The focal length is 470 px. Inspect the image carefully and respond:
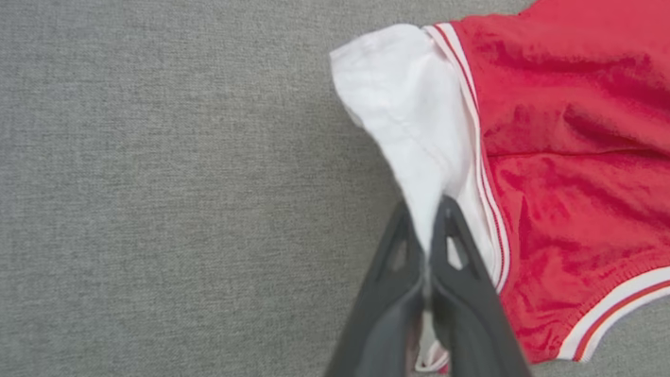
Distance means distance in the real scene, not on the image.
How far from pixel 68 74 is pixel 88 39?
19 mm

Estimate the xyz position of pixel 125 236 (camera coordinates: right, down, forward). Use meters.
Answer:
(-0.078, 0.018, 0.187)

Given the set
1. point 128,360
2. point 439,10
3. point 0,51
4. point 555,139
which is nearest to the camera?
point 128,360

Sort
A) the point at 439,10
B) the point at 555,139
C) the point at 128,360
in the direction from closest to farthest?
the point at 128,360, the point at 555,139, the point at 439,10

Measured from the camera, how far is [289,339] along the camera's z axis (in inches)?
7.40

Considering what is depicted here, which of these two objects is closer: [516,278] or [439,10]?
[516,278]

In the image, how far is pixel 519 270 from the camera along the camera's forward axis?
0.20 metres

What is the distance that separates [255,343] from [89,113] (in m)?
0.11

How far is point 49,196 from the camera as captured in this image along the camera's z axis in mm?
185

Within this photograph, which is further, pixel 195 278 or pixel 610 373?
pixel 610 373

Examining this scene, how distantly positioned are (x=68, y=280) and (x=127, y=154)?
0.167 ft

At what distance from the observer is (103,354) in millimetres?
175

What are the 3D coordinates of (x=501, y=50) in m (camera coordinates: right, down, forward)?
(0.086, -0.072, 0.228)

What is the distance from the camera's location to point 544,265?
208 mm

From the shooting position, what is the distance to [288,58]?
0.745 ft

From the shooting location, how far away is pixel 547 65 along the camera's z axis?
23.0 centimetres

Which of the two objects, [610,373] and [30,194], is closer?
[30,194]

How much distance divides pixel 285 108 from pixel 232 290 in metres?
0.08

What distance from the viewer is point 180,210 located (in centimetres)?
19.4

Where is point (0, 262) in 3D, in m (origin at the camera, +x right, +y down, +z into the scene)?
(-0.115, 0.025, 0.176)

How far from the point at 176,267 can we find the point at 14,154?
0.07 meters

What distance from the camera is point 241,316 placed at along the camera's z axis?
187 millimetres

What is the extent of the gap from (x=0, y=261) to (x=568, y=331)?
8.98 inches
